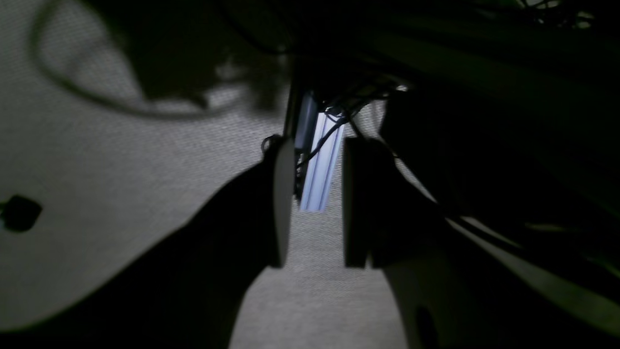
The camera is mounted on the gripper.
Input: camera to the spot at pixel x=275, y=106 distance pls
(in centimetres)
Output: ~52 cm
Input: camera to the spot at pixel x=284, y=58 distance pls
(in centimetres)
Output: ~48 cm
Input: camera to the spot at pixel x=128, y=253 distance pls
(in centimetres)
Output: ~63 cm
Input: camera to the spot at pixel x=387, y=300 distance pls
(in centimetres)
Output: ~73 cm
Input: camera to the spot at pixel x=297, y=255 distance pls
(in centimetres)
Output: ~64 cm
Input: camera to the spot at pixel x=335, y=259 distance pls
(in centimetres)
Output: ~66 cm
